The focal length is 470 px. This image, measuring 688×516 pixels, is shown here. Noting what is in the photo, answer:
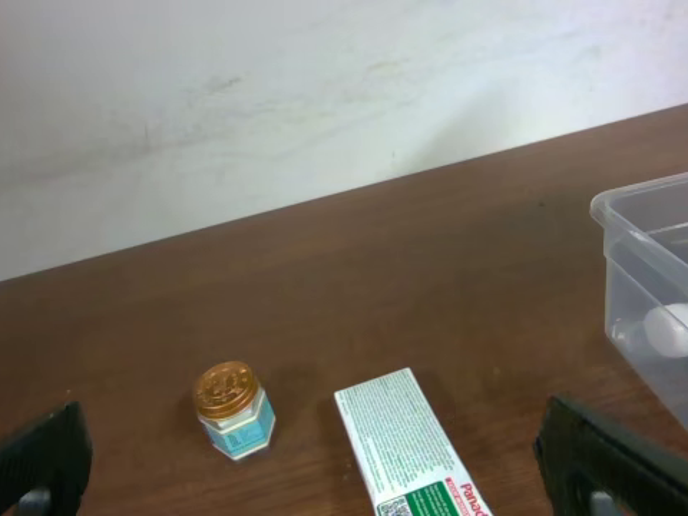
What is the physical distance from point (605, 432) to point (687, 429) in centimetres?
23.5

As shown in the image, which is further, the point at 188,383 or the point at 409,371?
the point at 188,383

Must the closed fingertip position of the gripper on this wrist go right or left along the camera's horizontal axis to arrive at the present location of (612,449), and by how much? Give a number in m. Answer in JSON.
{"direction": "right", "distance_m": 0.048}

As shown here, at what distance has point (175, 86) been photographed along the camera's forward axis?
52.5cm

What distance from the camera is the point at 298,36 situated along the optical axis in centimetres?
52.0

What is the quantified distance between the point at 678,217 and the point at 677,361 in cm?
8.9

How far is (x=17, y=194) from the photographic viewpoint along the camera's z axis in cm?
55.9

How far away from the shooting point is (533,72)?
58.3cm

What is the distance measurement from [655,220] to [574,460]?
25.8 centimetres

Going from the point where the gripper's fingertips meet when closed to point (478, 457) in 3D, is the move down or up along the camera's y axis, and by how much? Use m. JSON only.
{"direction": "down", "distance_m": 0.078}

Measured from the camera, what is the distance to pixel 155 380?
14.87 inches

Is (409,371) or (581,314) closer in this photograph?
(409,371)

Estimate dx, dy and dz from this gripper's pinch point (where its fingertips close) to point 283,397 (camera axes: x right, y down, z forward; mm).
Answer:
(-38, 67, 238)

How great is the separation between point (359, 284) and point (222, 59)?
30.4 cm

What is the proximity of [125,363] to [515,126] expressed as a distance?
0.537m

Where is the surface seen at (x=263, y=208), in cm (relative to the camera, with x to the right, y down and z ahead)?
(-10.9, -6.6, 61.9)

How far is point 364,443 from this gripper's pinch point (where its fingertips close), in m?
0.170

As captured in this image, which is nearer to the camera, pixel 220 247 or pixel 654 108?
pixel 220 247

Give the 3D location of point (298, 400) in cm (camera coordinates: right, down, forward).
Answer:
(-3.2, 10.1, 32.7)

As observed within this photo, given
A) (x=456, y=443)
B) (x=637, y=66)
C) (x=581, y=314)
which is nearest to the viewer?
(x=456, y=443)

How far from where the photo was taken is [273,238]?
1.813ft

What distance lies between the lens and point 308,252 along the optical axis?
50.5cm

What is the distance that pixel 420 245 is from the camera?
472 millimetres

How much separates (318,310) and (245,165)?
25.8 centimetres

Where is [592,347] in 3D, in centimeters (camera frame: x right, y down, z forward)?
(16.4, 5.9, 31.7)

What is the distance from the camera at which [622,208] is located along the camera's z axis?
283 millimetres

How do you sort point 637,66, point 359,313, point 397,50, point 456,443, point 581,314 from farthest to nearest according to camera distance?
point 637,66
point 397,50
point 359,313
point 581,314
point 456,443
